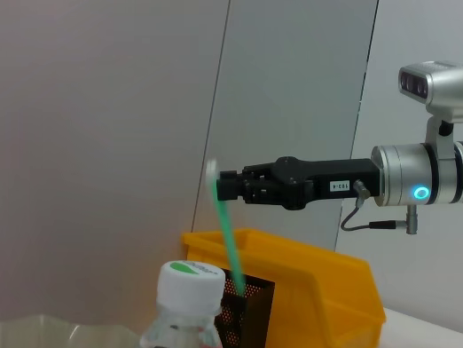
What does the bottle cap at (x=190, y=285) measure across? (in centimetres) around 3.0 cm
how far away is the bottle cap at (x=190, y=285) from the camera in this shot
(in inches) around 9.6 in
